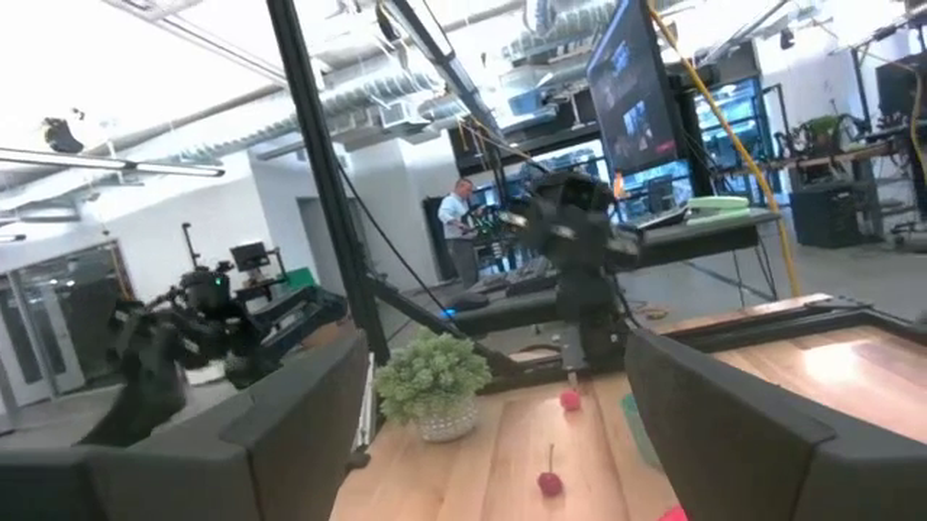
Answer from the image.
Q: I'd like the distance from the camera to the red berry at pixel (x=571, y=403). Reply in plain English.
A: I'd estimate 62.8 centimetres.
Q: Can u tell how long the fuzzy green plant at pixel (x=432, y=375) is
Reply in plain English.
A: Around 14.7 centimetres long.
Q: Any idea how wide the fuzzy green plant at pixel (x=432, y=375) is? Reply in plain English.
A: It's about 10.3 centimetres across.
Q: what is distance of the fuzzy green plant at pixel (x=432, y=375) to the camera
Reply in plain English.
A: 59.3 centimetres or so.
